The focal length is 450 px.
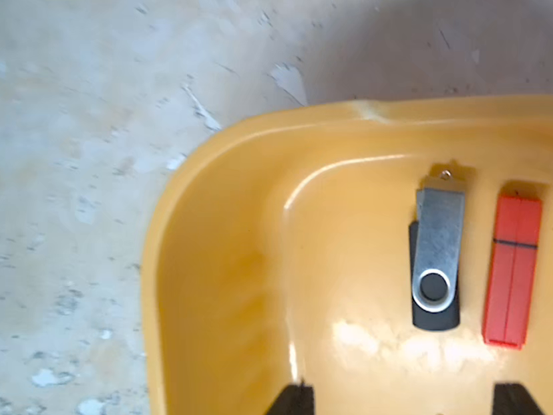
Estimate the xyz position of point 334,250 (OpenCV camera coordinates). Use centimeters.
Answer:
(2.6, 1.6, 19.0)

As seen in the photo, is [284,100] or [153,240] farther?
[284,100]

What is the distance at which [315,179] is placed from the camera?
188mm

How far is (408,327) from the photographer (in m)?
0.184

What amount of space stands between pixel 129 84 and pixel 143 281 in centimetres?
10.4

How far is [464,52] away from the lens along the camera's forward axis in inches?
6.30

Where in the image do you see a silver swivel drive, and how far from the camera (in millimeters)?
(437, 254), 164 millimeters

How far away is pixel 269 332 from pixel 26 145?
0.476 ft

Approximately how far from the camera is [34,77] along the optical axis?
0.238 m

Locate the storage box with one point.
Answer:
(420,107)

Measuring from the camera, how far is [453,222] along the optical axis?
6.32 inches

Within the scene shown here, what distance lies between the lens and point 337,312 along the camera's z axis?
0.194 meters

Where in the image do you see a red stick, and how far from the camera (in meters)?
(513,271), 0.156 meters

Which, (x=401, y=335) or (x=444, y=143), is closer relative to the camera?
(x=444, y=143)

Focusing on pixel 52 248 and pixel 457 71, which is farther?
pixel 52 248

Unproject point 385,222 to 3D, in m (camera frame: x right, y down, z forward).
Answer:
(0.045, 0.005, 0.180)

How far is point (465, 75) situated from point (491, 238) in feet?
0.201

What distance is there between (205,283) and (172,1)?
0.116 meters

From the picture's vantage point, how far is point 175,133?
0.704 ft

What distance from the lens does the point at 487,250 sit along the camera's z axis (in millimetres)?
166
